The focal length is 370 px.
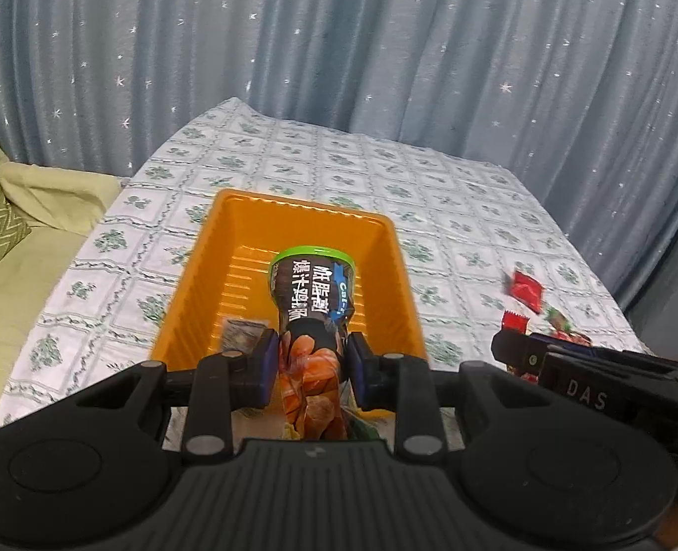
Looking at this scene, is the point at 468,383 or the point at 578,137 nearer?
the point at 468,383

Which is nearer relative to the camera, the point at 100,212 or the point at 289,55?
the point at 289,55

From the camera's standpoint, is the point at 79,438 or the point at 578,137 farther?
the point at 578,137

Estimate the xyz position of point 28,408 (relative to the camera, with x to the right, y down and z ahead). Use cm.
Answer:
(-26.8, 12.5, 22.4)

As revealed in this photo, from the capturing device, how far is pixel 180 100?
816mm

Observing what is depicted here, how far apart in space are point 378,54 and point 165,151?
20.70 inches

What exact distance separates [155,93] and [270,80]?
1.012 ft

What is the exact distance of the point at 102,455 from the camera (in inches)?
2.01

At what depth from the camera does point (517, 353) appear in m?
0.184

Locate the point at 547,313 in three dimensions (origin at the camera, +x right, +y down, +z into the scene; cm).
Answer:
(31.4, 6.2, 49.4)

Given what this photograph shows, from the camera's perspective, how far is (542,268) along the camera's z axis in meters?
0.577

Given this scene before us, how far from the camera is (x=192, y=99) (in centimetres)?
81.9

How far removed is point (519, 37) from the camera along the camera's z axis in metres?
0.716

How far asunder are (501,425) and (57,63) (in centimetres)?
120.0

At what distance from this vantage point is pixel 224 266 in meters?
0.405

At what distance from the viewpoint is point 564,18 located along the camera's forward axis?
27.18 inches

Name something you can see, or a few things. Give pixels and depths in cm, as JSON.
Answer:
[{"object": "orange tray", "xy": [190, 282], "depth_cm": 30.4}]

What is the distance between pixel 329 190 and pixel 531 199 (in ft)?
1.714
